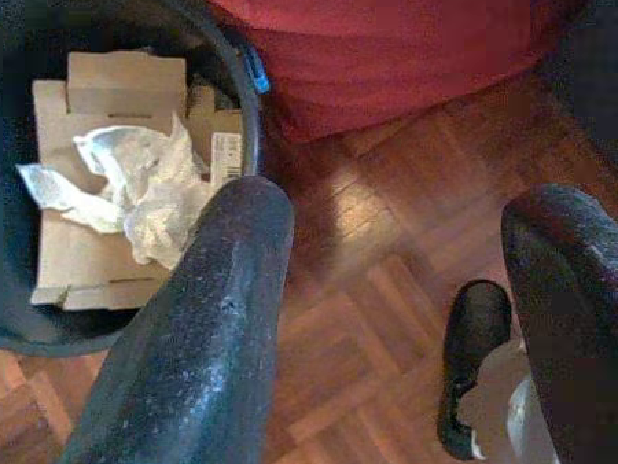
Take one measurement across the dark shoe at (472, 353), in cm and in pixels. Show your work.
Real size ≈ 20.0 cm
Edges: (450, 455), (489, 280)
Apparent size = √((489 − 450)² + (455 − 280)²) = 179 px
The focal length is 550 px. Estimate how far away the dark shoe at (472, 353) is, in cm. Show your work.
Depth = focal length × real size ÷ apparent size = 550 × 20.0 ÷ 179 = 61.5 cm
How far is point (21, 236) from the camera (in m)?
0.527
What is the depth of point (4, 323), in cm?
43.2
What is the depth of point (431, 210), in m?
0.669
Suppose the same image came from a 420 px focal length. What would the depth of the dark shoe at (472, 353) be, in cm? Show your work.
Depth = focal length × real size ÷ apparent size = 420 × 20.0 ÷ 179 = 46.9 cm
